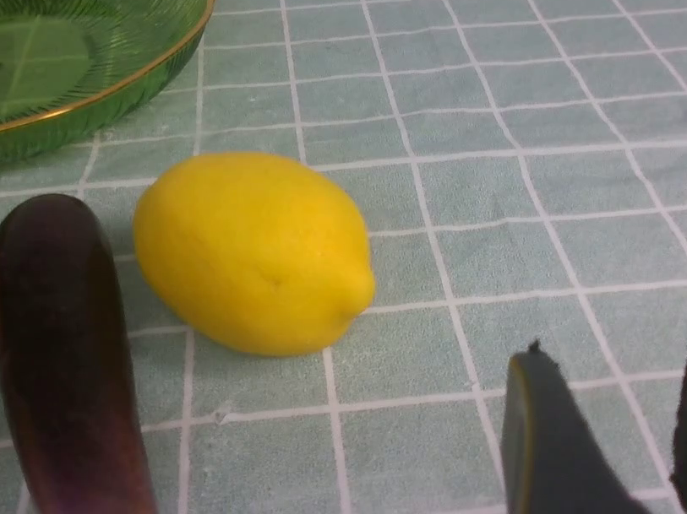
Suppose the eggplant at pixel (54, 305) leans over sideways onto the lemon. Which side of the eggplant should be propped, left or right, camera's view?

right

Which way should the wrist camera pan, left or right, to bring the eggplant to the middle of the image?

left

